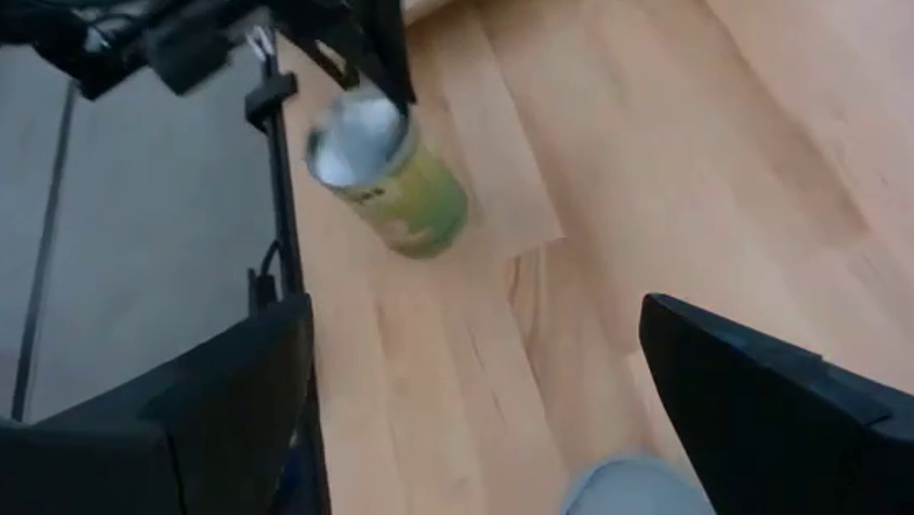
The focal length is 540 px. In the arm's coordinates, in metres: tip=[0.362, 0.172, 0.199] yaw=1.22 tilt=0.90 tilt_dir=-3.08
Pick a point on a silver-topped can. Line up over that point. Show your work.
Silver-topped can: at (370, 160)
Going straight down, the gripper lands at: (637, 412)
Offset right in the picture ≈ -0.106 m
Offset up in the picture ≈ 0.126 m
Picture right, in the arm's axes = (cos(yaw), sin(yaw)) = (cos(1.22), sin(1.22)) = (0.344, 0.939)
Picture up, in the arm's axes = (-sin(yaw), cos(yaw)) = (-0.939, 0.344)
Move = offset right * picture right + offset up * picture up = -0.106 * (0.344, 0.939) + 0.126 * (-0.939, 0.344) = (-0.155, -0.056) m
Goal = tip + move = (0.362, 0.172) + (-0.155, -0.056) = (0.207, 0.116) m
Length of the move = sqrt((-0.155)^2 + (-0.056)^2) = 0.165 m
Lined up already (within 0.02 m)? 0.165 >= 0.02, so no
